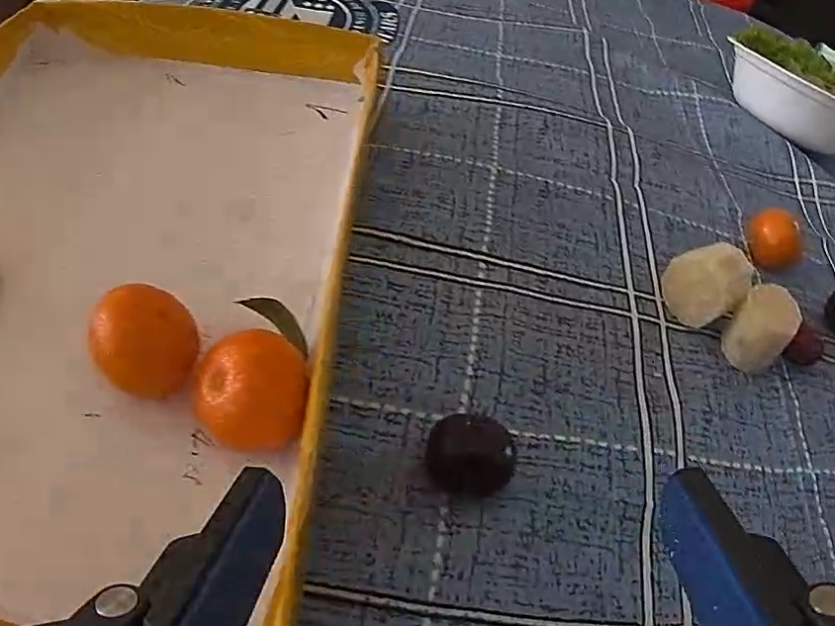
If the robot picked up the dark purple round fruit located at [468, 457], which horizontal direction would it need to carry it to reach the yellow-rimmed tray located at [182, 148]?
left
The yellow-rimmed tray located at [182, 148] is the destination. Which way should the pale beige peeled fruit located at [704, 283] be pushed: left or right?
left
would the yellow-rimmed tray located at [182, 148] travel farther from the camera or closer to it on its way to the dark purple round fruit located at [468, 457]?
closer
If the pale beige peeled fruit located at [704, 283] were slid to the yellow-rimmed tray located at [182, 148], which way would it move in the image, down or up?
up
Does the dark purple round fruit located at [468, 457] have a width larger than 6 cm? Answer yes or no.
no
